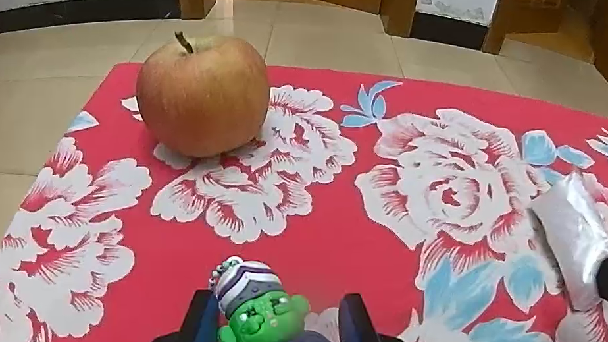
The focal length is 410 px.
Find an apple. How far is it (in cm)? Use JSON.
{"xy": [202, 91], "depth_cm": 18.6}
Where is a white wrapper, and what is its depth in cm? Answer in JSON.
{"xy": [578, 236], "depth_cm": 16.4}
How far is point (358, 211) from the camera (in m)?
0.20
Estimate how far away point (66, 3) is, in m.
1.55
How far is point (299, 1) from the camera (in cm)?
178.9
